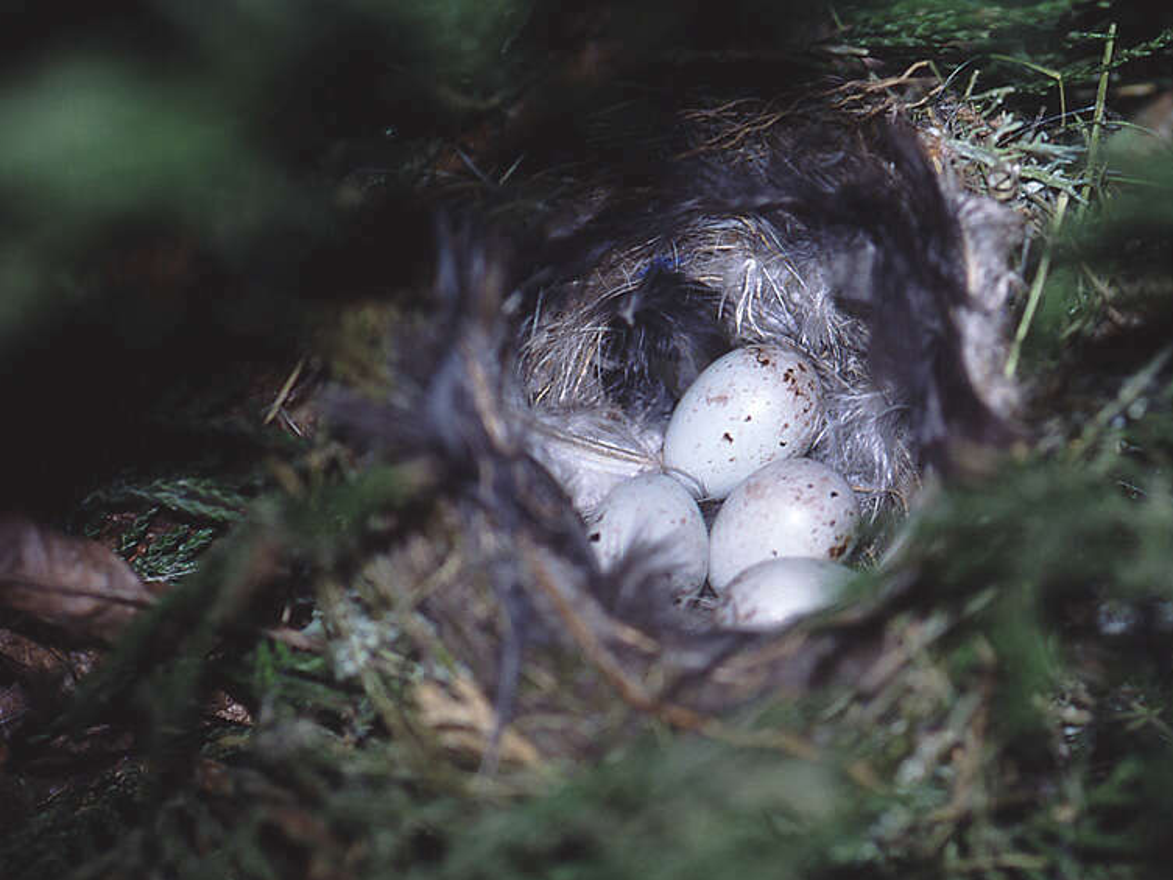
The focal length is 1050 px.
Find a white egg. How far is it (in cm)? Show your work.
Pixel: (743, 416)
Edges: (675, 469), (812, 362)
Span in pixels = sqrt((812 - 675)^2 + (469 - 362)^2) = 174 px
Actual span: about 1.8 cm
Distance = focal length * actual span / span in pixels = 1050 * 1.8 / 174 = 10.9 cm
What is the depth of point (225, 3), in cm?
5.2
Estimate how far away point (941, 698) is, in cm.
7.0
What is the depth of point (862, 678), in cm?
7.2
